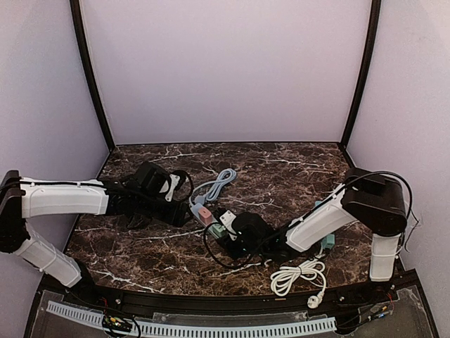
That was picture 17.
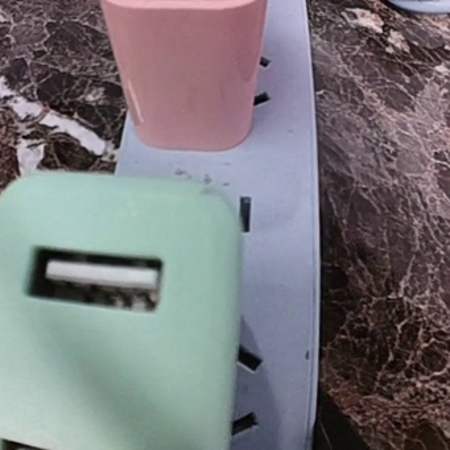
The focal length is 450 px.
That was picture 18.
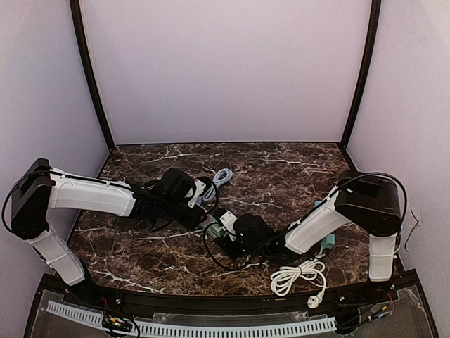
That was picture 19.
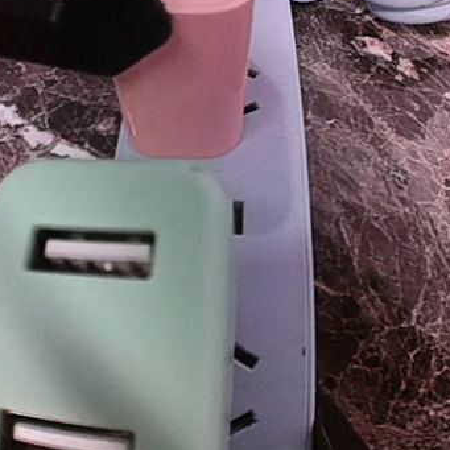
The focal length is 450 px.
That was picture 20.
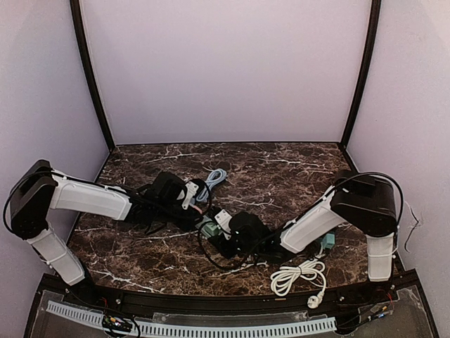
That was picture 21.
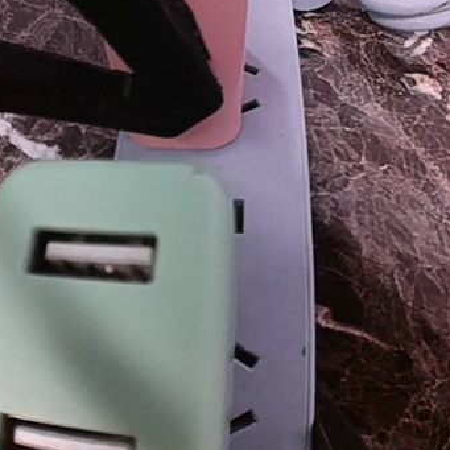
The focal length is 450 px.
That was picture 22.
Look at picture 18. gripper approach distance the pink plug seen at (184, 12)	0.6 cm.
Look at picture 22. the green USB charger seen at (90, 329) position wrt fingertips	0.9 cm left / 5.9 cm up / 3.5 cm back.
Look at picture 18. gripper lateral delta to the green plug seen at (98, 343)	1.1 cm left.
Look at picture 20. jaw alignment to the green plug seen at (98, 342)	0.8 cm left / 5.9 cm up.
